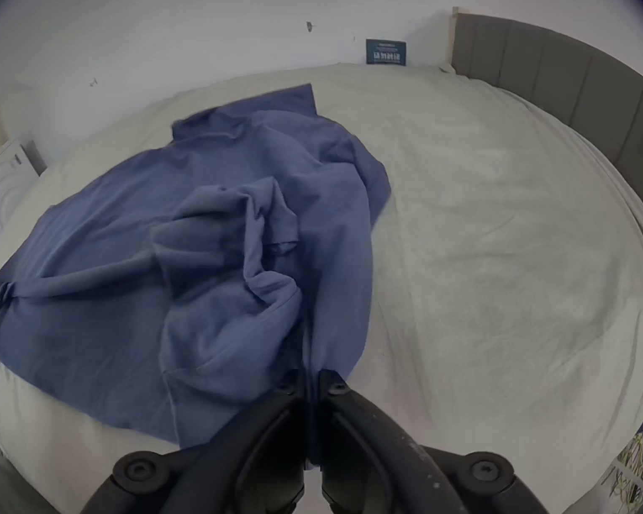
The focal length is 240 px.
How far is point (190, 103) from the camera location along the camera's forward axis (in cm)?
49.9

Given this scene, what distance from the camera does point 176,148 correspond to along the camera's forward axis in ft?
0.818

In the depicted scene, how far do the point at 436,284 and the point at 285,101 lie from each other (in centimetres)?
27.5

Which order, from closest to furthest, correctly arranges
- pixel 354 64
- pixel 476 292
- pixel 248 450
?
pixel 248 450, pixel 476 292, pixel 354 64

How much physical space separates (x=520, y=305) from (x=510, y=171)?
193 millimetres

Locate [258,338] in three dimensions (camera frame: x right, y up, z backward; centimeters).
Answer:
(-3.2, -4.1, -11.1)

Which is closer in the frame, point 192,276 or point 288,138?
point 192,276

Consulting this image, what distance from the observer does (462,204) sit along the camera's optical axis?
0.638ft

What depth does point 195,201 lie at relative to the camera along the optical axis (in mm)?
144

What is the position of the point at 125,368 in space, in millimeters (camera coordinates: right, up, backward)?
(-143, -80, -121)

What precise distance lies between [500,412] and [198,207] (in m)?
0.233

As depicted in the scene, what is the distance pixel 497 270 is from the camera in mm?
153

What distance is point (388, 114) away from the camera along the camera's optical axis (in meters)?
0.313

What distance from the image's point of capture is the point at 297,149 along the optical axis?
20.1cm

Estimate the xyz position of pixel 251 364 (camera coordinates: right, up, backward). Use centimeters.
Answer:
(-3.5, -5.4, -10.8)

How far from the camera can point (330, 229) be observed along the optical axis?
146 mm

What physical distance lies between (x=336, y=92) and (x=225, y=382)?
0.493 metres

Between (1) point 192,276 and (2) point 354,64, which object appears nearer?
(1) point 192,276

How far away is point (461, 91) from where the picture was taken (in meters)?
0.433

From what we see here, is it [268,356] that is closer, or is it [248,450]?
[248,450]

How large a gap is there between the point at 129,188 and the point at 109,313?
169 millimetres

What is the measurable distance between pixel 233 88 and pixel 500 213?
693mm

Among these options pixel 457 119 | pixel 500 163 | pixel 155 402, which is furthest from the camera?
pixel 457 119
